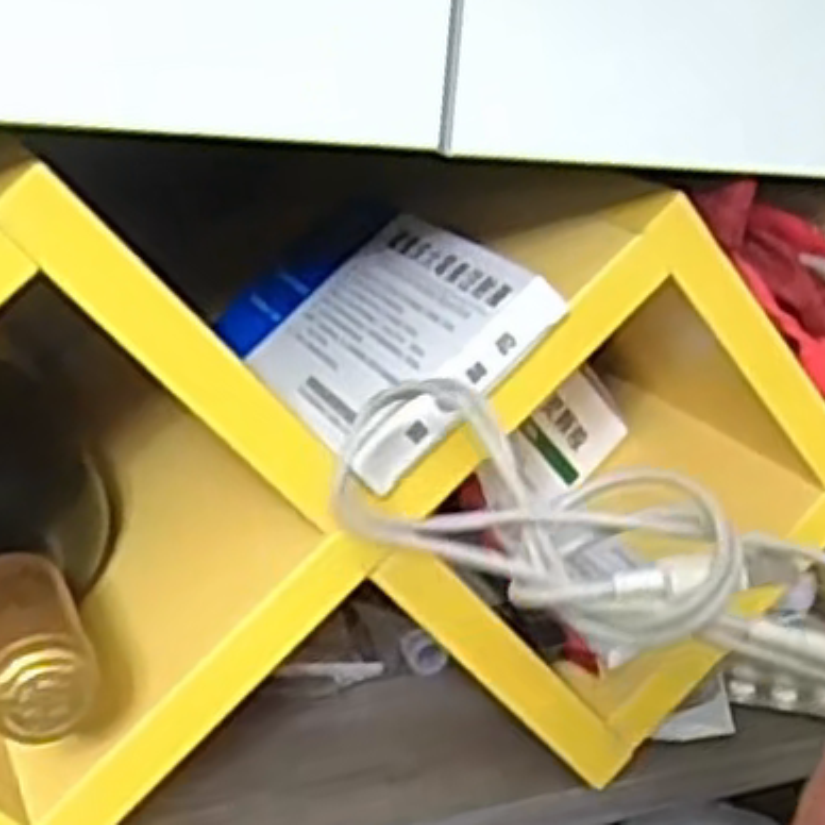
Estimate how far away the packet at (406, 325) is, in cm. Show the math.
Edge pixels: (330, 450), (518, 263)
Actual span ≈ 8.5 cm
Span in pixels = √((518 − 330)² + (450 − 263)²) = 265 px
Focal length ≈ 1380 px
Distance = focal length × actual span / span in pixels = 1380 × 8.5 / 265 = 44.3 cm
